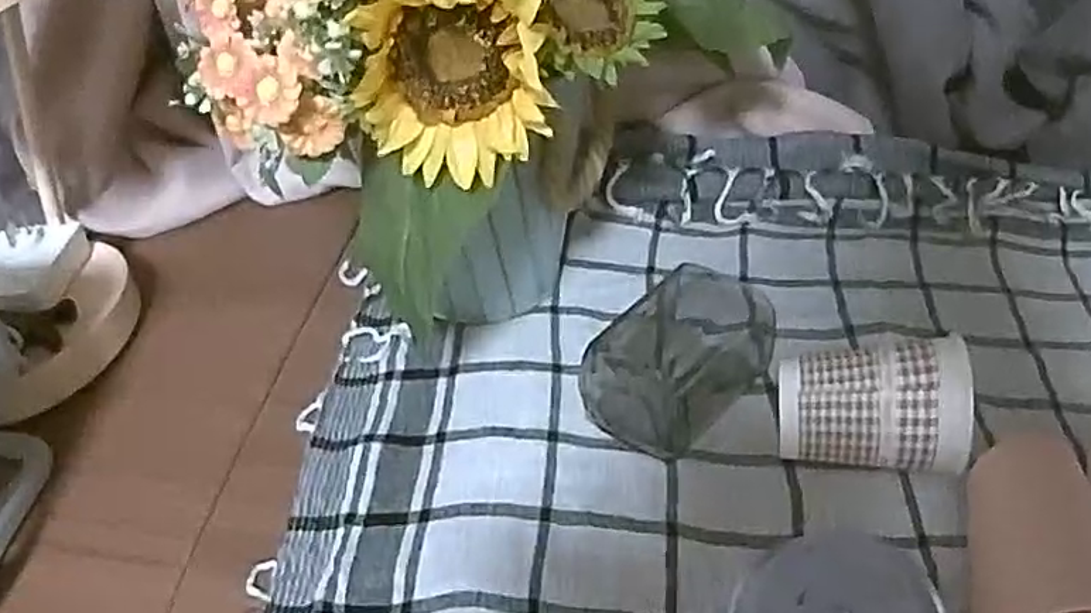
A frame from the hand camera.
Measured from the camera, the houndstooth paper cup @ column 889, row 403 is 38.5 cm away.
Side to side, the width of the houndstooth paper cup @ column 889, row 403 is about 5.9 cm.
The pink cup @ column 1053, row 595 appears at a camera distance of 28.5 cm.
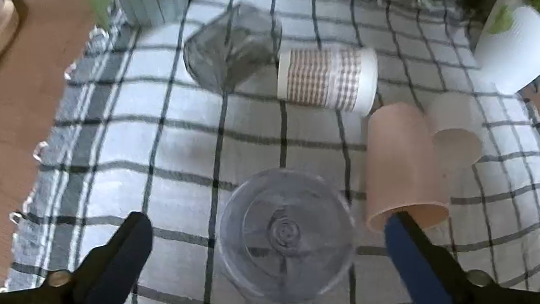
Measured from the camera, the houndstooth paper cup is 28.0 cm away.
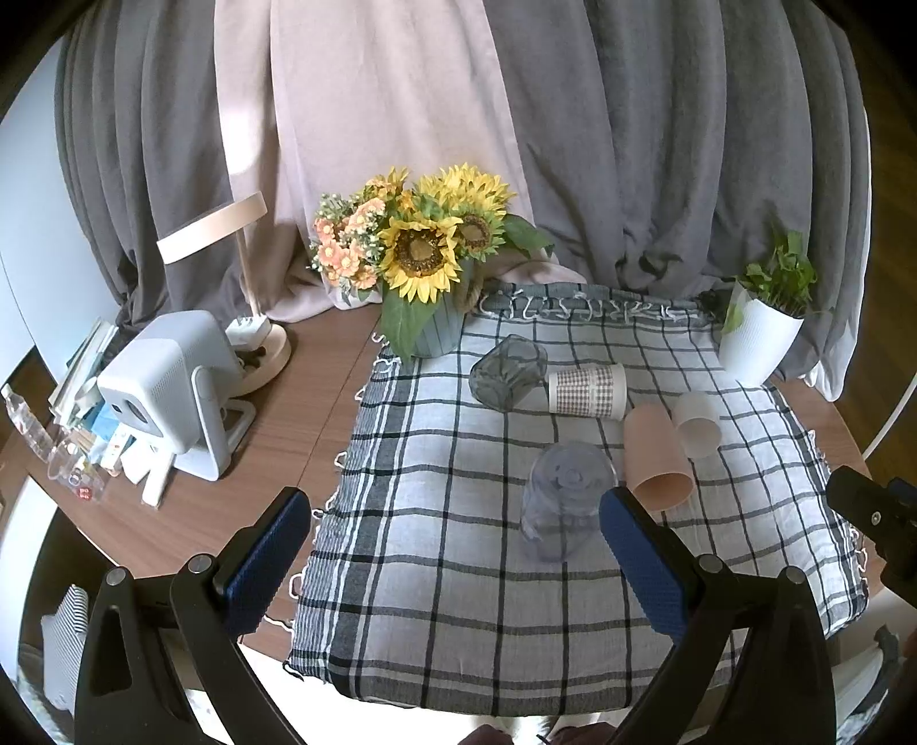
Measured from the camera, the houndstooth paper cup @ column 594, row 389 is 38.8 cm away.
